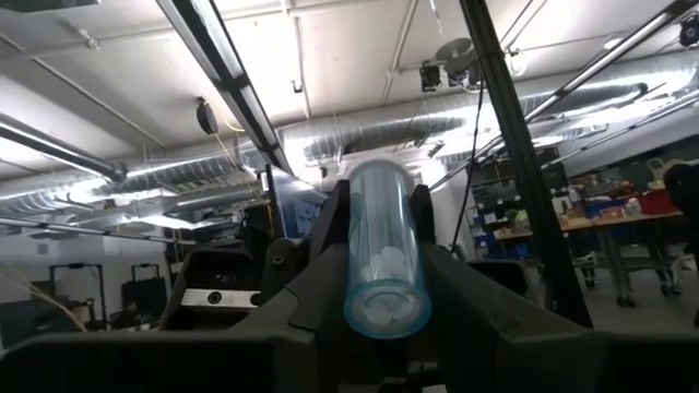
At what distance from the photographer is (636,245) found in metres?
4.093

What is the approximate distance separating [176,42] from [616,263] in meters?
5.127

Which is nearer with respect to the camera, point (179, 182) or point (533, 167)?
point (533, 167)

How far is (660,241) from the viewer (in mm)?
3926

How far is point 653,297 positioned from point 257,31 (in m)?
5.023

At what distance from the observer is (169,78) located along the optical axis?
330.6 centimetres

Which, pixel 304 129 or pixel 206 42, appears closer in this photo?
pixel 206 42

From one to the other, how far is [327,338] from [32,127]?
456.5 centimetres

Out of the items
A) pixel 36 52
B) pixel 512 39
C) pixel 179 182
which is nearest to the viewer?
pixel 36 52

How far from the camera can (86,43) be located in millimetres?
2685

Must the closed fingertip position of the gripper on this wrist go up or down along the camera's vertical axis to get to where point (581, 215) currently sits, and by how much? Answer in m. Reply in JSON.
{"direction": "down", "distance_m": 0.190}

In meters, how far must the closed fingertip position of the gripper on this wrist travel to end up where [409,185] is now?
0.032

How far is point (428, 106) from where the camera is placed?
4.546 metres

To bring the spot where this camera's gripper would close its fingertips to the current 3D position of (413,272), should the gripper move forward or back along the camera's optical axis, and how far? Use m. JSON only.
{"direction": "back", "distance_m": 0.022}

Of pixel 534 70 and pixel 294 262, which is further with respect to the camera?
pixel 534 70

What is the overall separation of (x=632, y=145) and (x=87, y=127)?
7.030 meters

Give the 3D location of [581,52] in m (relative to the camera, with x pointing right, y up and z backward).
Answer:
(2.731, 1.748, -4.161)

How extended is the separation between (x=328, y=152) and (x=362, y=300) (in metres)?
4.778

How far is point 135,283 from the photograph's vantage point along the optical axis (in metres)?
4.885

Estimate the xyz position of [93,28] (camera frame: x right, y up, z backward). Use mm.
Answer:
(-1919, 1268, -2593)

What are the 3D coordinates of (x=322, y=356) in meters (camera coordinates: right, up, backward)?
(-0.005, -0.029, -0.066)

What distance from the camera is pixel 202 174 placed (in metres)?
4.763

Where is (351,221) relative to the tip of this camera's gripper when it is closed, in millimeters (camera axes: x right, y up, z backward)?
(-10, 12, -3)

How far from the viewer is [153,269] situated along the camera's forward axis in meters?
5.143

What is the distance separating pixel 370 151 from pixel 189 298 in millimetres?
4903

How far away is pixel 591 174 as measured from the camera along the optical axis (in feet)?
17.566

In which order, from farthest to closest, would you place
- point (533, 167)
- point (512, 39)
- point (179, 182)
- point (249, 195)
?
1. point (249, 195)
2. point (179, 182)
3. point (512, 39)
4. point (533, 167)
